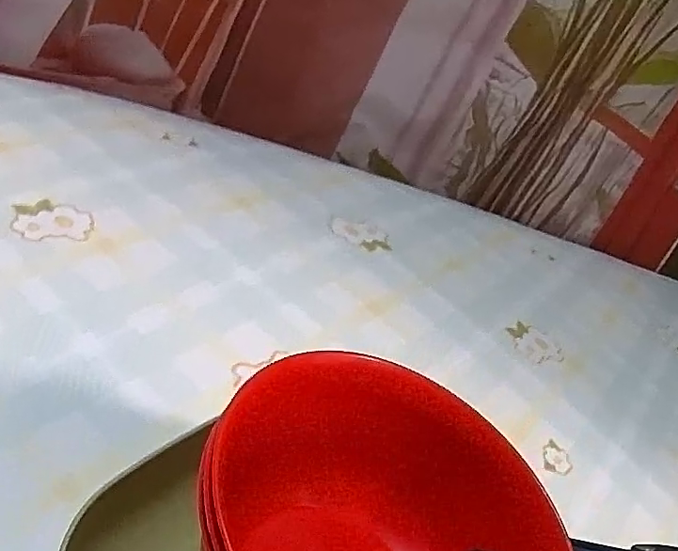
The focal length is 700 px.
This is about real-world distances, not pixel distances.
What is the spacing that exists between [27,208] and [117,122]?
0.390 ft

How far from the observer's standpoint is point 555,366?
0.47 meters

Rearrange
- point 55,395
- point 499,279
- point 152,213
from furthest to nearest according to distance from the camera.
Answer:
point 499,279, point 152,213, point 55,395

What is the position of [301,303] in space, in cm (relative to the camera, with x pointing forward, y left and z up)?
(40.6, 2.2, -1.6)

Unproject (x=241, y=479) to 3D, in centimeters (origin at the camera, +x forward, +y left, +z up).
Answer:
(18.9, 2.7, -5.7)

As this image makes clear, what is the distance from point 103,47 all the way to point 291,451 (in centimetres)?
44.5

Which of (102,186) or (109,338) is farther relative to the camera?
(102,186)

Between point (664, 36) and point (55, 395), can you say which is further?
point (664, 36)

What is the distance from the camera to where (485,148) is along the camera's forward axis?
0.63 m

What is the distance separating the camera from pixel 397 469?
223 mm

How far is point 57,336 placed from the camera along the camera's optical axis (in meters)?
0.32

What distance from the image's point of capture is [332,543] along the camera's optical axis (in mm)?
207

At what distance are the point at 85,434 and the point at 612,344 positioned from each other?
1.312 ft

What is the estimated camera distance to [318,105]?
59.8cm

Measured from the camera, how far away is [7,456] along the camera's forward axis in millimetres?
266

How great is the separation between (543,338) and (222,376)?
0.806ft

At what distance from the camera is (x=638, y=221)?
2.226 feet

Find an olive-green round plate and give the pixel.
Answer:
(123, 531)
